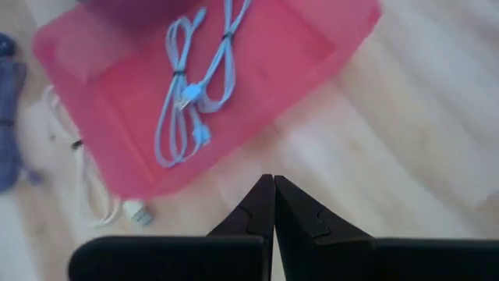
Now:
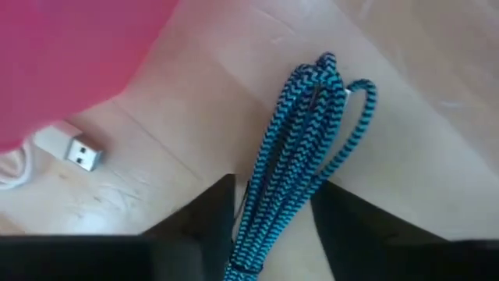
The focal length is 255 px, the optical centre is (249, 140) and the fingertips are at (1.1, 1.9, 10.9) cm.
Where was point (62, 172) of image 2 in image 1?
[124, 225]
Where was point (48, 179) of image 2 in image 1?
[114, 226]
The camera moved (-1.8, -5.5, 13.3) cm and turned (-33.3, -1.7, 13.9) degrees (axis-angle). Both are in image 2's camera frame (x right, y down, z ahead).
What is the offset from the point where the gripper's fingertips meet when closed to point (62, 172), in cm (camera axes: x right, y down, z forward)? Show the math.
Match in image 1: (124, 225)
Lens distortion: small
Corrected for the turn = (124, 225) rotated by (33.3, 1.7, -13.9) degrees = (144, 99)
Disparity in x = 144 − 62 = 82 px
Pixels from centre = 144 − 249 = -105 px
Depth = (focal length × move right − pixels from centre × move ahead) / disparity = (255 × (-1.8) − (-105) × 13.3) / 82 = (-459 − (-1396.5)) / 82 = 937.5 / 82 = 11.4 cm
Right of the camera = (x − centre x) × depth / focal length = (62 − 249) × 11.4 / 255 = -8.4 cm
Down from the camera = (y − centre y) × depth / focal length = (172 − 140) × 11.4 / 255 = 1.4 cm
Offset = (right, down, depth) − fingertips = (-8.4, 1.4, 11.4) − (1.1, 1.9, 10.9) = (-9.5, -0.5, 0.5) cm
Is that point where the fingertips would close? no
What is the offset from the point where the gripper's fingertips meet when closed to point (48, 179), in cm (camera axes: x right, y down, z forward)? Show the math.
Match in image 1: (114, 226)
Lens distortion: small
Corrected for the turn = (114, 226) rotated by (33.3, 1.7, -13.9) degrees = (136, 102)
Disparity in x = 136 − 48 = 88 px
Pixels from centre = 136 − 249 = -113 px
Depth = (focal length × move right − pixels from centre × move ahead) / disparity = (255 × (-1.8) − (-113) × 13.3) / 88 = (-459 − (-1502.9)) / 88 = 1043.9 / 88 = 11.9 cm
Right of the camera = (x − centre x) × depth / focal length = (48 − 249) × 11.9 / 255 = -9.4 cm
Down from the camera = (y − centre y) × depth / focal length = (179 − 140) × 11.9 / 255 = 1.8 cm
Offset = (right, down, depth) − fingertips = (-9.4, 1.8, 11.9) − (1.1, 1.9, 10.9) = (-10.5, -0.1, 1.0) cm
Is that point where the fingertips would close? no
